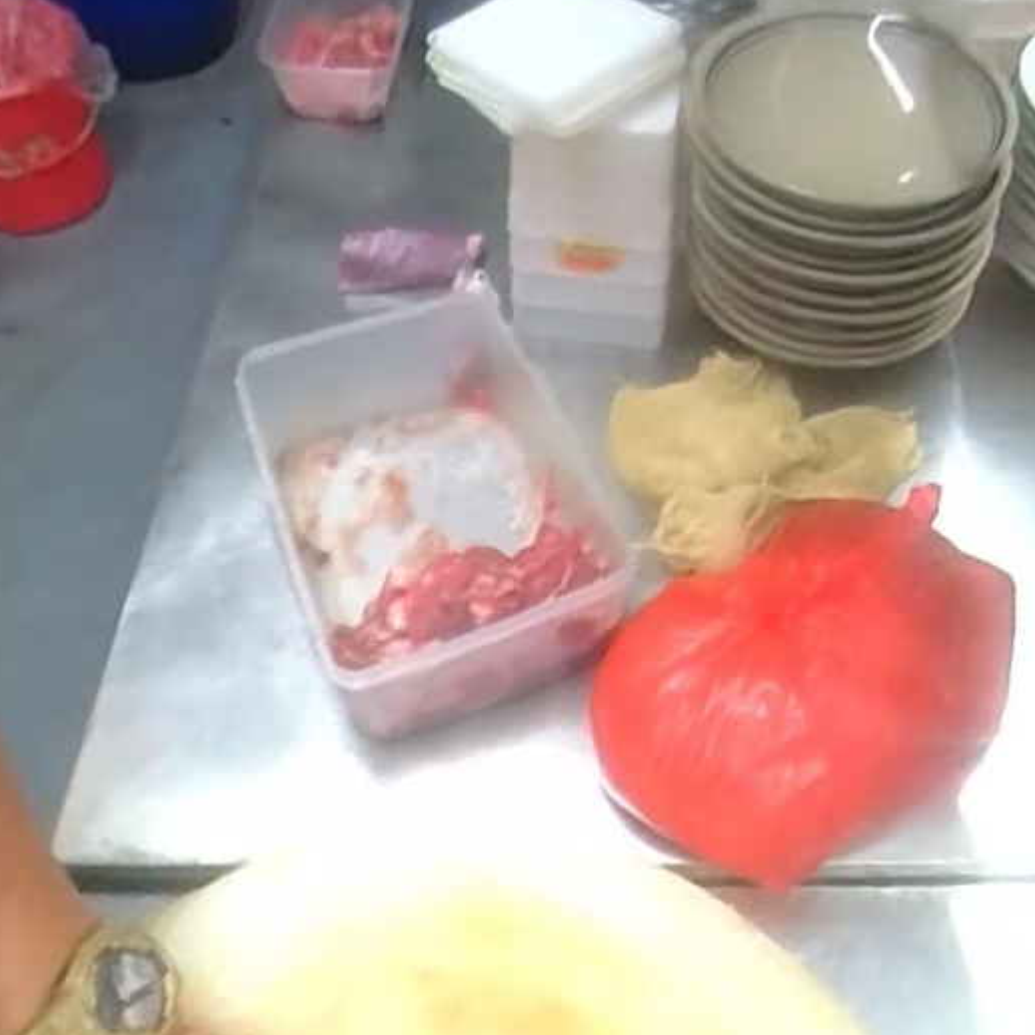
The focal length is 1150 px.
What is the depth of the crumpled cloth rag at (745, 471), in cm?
75.9
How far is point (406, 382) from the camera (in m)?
0.654
